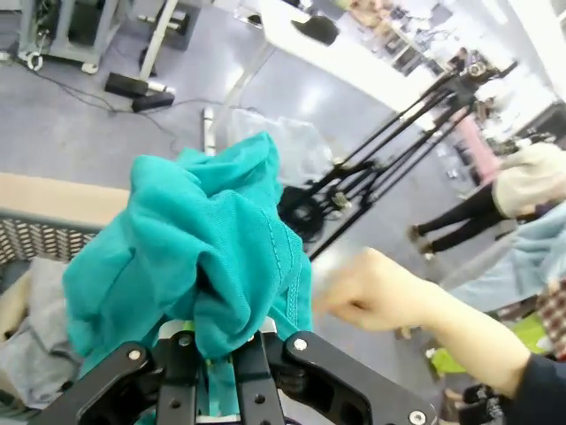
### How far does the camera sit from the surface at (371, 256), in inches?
Around 11.4 inches.

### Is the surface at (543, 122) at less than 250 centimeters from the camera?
No

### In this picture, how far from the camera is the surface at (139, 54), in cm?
Maybe 195.6 centimeters.

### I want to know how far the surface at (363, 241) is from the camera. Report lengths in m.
2.186 meters from the camera.

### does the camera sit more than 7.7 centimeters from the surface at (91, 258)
Yes

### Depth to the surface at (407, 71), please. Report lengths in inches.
188.1 inches, roughly.

